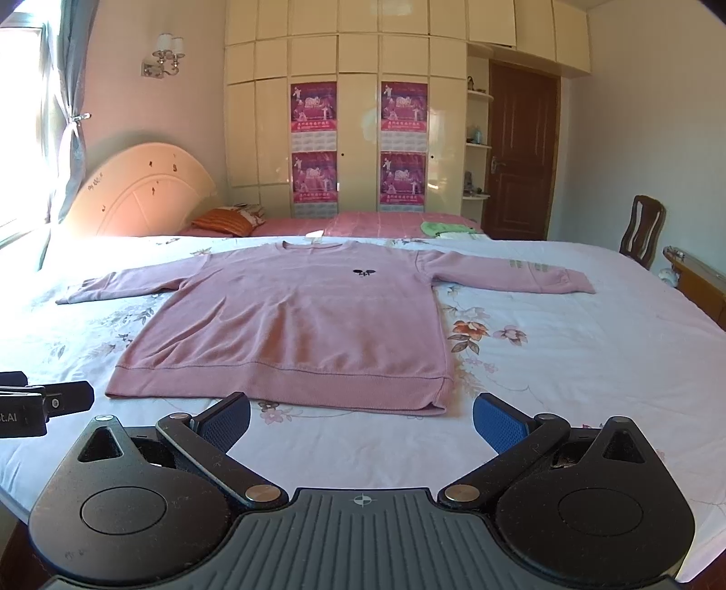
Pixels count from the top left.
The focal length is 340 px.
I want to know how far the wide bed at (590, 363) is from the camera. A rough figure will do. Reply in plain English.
0.4 m.
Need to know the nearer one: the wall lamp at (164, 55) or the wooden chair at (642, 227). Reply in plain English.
The wall lamp is the nearer one.
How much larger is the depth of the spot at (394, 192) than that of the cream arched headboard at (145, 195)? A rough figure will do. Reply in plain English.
by 1.2 m
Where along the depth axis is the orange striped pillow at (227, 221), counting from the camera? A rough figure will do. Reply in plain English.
Maybe 1.9 m.
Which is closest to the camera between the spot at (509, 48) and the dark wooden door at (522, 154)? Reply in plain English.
The spot at (509, 48) is closer to the camera.
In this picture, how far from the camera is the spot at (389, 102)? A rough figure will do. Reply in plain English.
It's roughly 2.3 m from the lens.
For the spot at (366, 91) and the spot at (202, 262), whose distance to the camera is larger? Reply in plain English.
The spot at (366, 91) is further away.
